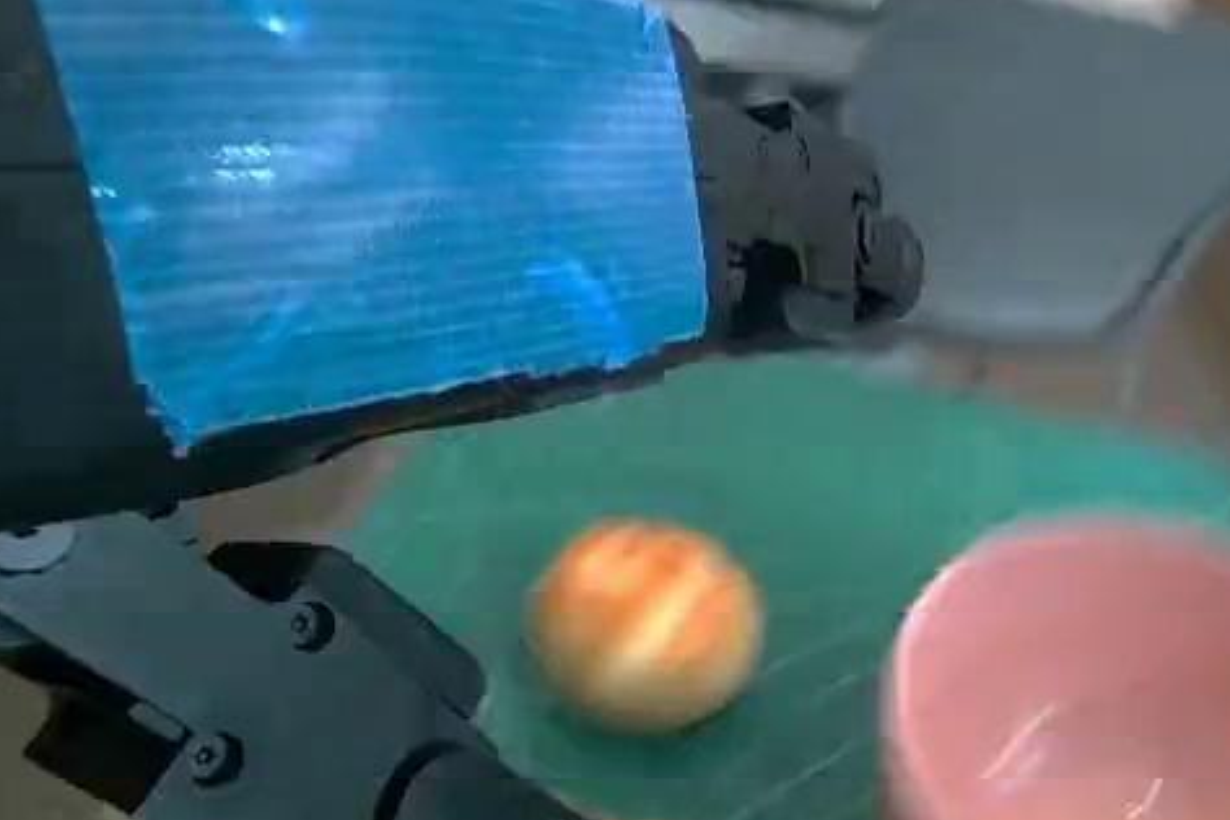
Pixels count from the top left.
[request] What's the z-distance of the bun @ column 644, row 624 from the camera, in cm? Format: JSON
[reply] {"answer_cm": 33.0}
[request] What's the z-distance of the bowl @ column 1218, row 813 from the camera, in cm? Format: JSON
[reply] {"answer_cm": 34.0}
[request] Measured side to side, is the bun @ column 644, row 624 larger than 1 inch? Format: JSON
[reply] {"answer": true}
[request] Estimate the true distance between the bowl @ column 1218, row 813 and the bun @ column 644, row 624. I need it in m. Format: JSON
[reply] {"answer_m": 0.203}
